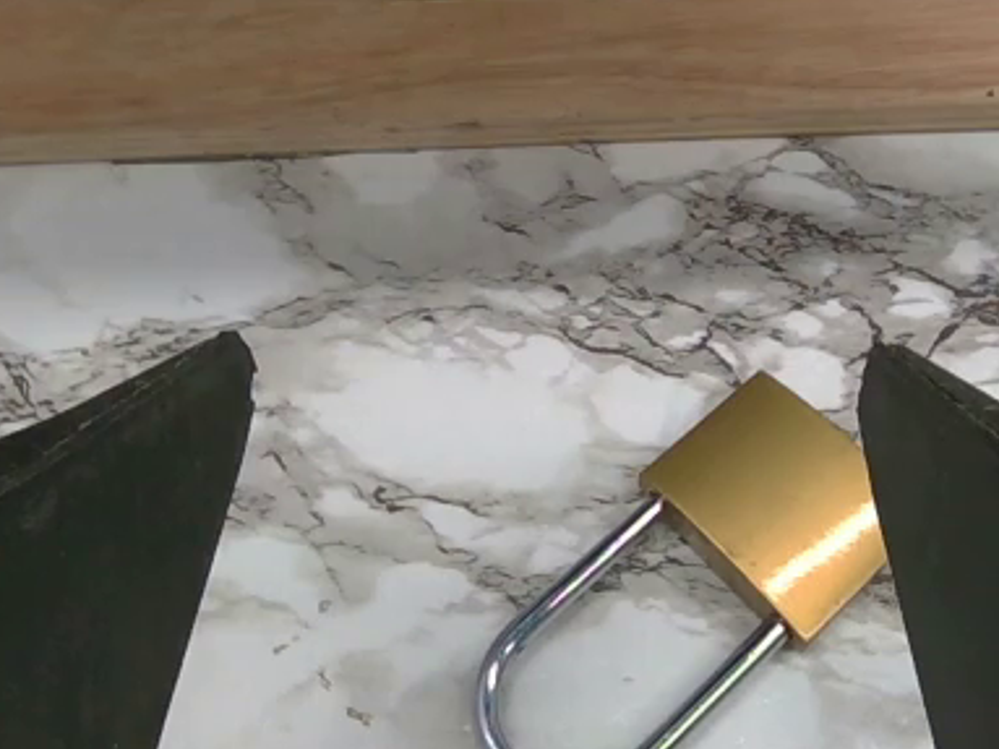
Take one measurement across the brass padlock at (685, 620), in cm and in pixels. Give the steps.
Physical size ≈ 4.4 cm
Edge pixels: (605, 540), (742, 677)
Size in pixels = √((742 − 605)² + (677 − 540)²) = 194 px
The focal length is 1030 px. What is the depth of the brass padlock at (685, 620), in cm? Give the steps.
Depth = focal length × physical size / size in pixels = 1030 × 4.4 / 194 = 23.4 cm
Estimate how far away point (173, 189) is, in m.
0.336
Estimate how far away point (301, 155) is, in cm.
34.6
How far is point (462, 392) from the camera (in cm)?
28.7
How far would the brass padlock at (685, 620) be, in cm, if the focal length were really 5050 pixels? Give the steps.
Depth = focal length × physical size / size in pixels = 5050 × 4.4 / 194 = 114.5 cm
